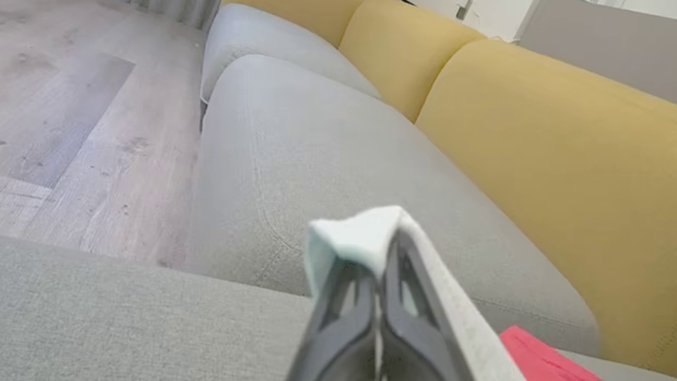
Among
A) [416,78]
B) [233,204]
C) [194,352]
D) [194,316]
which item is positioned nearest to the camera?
[194,352]

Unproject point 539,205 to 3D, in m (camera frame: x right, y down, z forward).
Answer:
(0.399, 0.030, 1.031)

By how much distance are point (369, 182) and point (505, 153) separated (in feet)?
1.761

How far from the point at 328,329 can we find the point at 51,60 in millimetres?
2025

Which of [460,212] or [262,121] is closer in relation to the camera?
[460,212]

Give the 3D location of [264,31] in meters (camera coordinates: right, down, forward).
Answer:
(-0.261, -0.570, 1.942)

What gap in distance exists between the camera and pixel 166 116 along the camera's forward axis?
1793 millimetres

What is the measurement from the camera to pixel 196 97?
6.935ft

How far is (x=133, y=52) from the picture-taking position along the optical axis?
2.315 meters

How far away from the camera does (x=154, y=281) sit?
0.378 meters

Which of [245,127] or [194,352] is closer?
[194,352]

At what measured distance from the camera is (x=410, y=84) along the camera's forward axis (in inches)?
70.32

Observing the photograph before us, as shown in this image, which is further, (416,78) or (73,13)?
(73,13)

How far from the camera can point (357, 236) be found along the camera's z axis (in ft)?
0.306

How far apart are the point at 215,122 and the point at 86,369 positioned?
910 millimetres

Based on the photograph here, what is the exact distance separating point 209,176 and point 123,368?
0.653 m

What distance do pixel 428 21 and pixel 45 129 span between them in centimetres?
125.7

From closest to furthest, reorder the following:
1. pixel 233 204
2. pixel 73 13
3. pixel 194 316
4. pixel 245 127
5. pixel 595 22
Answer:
pixel 194 316, pixel 233 204, pixel 245 127, pixel 595 22, pixel 73 13

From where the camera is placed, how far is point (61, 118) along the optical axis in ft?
4.722

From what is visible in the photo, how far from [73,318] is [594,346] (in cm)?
69.4

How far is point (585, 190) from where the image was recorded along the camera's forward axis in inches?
36.78

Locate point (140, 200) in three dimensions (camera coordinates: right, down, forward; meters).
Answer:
(-0.444, 0.023, 1.228)

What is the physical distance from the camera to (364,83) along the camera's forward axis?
72.39 inches
